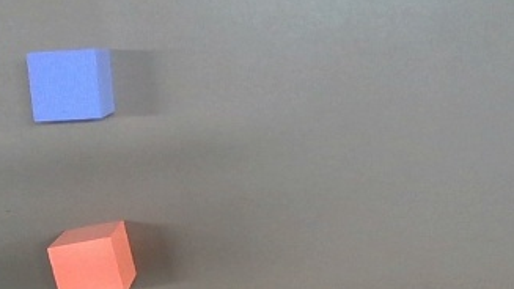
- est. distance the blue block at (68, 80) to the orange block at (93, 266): 17.6 cm
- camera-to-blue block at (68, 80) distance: 53.8 cm
